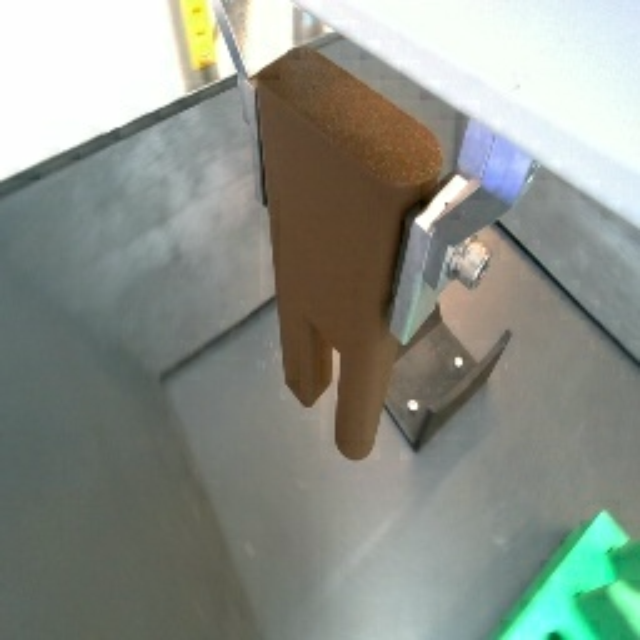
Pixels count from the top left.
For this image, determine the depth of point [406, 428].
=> About 43 centimetres
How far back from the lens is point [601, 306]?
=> About 50 centimetres
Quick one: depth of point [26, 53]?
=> About 45 centimetres
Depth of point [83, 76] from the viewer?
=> About 49 centimetres
